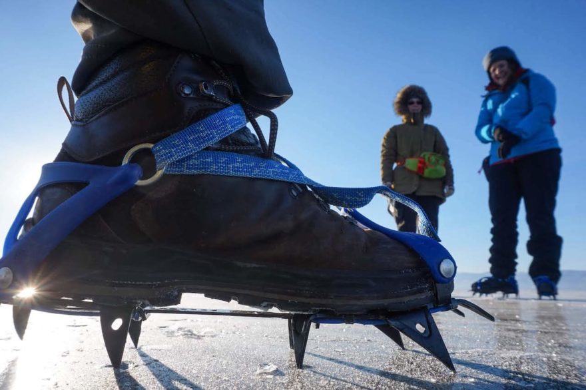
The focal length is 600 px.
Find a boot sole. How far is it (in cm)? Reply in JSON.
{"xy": [222, 279], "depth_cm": 46.1}
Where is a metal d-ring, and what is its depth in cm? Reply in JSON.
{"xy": [134, 152], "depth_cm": 45.8}
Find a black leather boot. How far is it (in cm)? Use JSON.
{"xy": [209, 213], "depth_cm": 45.9}
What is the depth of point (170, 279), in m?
0.455
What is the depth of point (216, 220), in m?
0.460
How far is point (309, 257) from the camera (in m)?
0.471
